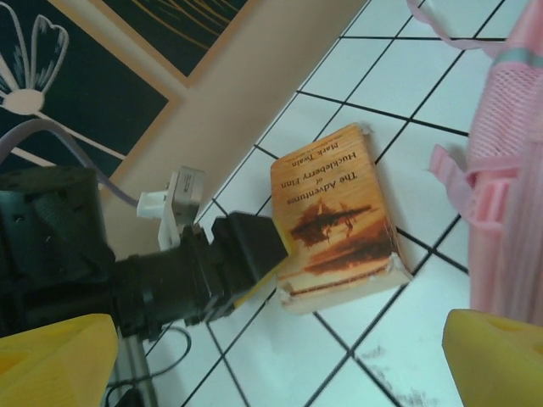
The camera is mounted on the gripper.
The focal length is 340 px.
<question>In terms of horizontal position, is the gripper to the right of the grey reflective strip? True or false?</question>
<answer>false</answer>
<question>is the book on the left or right of the robot's hand in this shot?</question>
<answer>right</answer>
<question>If the goal is to move the gripper toward the backpack near (496,194), is the correct sideways direction left or right?</question>
<answer>right</answer>
<question>If the gripper has to reach the grey reflective strip, which way should it move vertically in the image, up or down?</question>
<answer>up</answer>
<question>Moving the backpack near (496,194) toward the grey reflective strip: up or down, as seen in the picture?</question>
<answer>up</answer>
<question>Relative to where the book is, is the backpack near (496,194) closer to the lens or farther from it?</question>
<answer>closer</answer>
